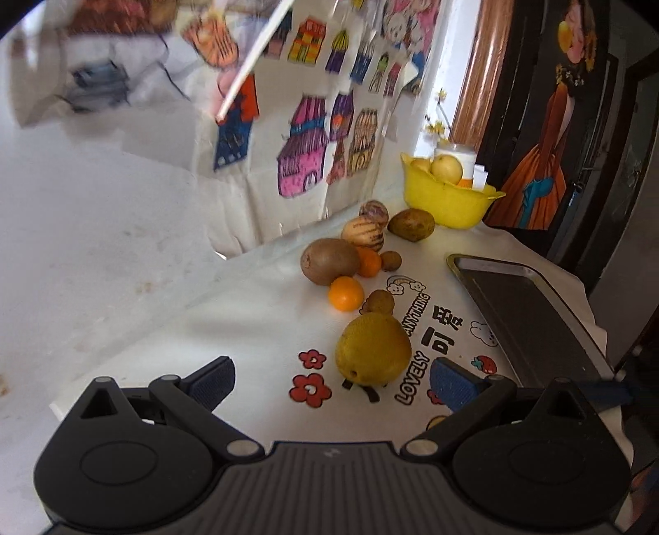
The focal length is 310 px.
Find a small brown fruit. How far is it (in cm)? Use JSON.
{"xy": [380, 301], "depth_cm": 29.7}
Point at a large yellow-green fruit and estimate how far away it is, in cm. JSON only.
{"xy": [373, 349], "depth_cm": 20.6}
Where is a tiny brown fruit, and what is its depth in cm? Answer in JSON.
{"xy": [390, 260], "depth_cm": 37.4}
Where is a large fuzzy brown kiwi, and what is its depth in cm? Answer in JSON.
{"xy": [330, 261], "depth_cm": 29.6}
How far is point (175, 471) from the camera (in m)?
0.046
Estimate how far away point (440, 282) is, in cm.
39.1
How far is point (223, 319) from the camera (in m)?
0.255
